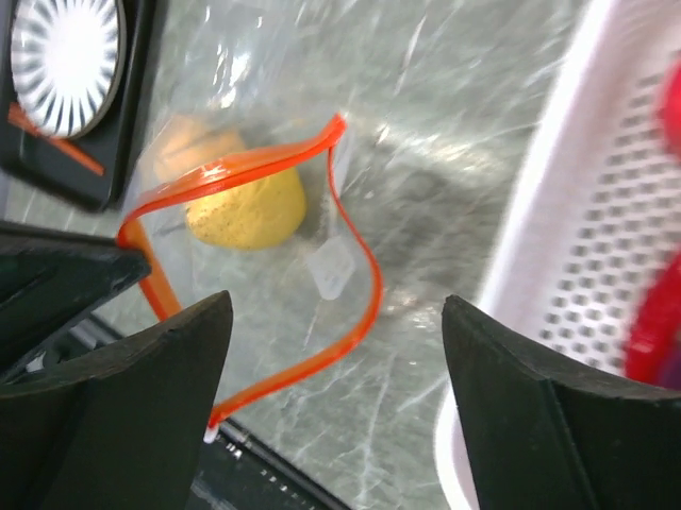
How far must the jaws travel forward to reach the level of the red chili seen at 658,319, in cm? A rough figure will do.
4 cm
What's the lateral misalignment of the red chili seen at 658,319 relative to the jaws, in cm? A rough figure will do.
18 cm right
